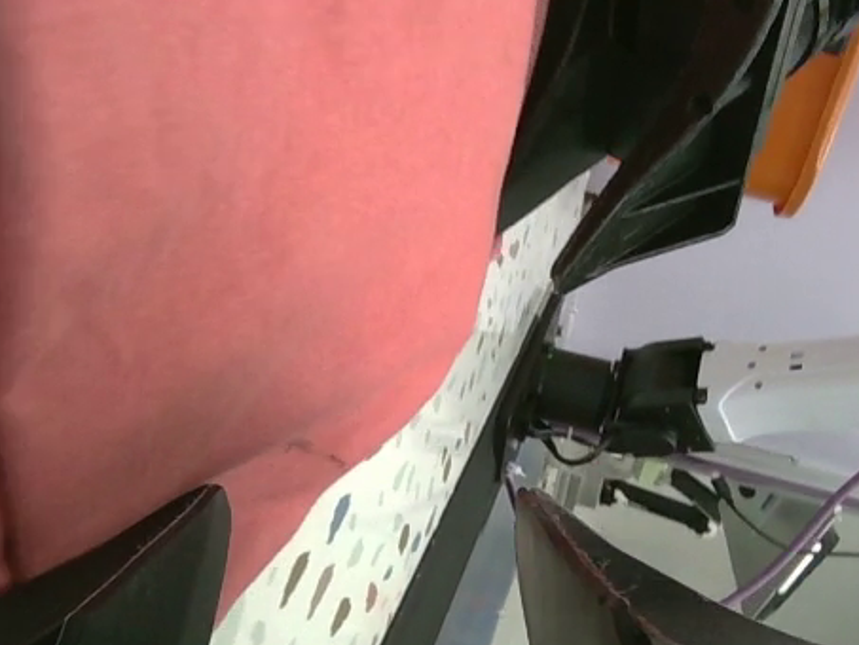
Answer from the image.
- end effector lateral offset to the shirt @ [167, 162] (mm; positive means right): -26
- depth reading for the shirt @ [167, 162] (mm): 106
